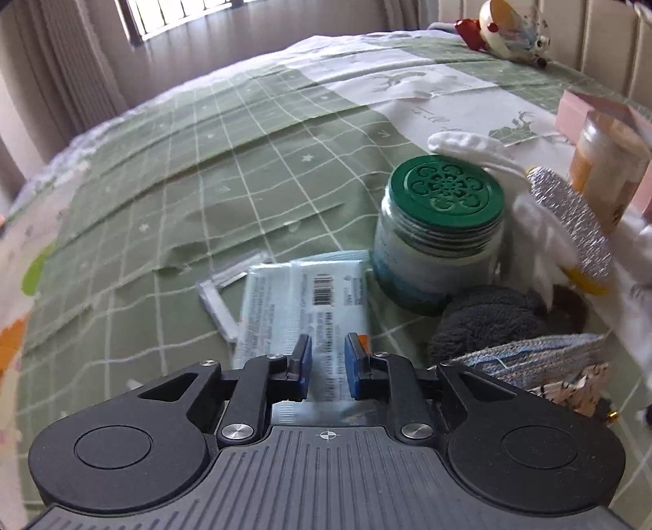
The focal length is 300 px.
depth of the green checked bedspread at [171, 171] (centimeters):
37.7
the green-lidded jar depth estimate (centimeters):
13.9
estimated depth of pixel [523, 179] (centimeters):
13.9
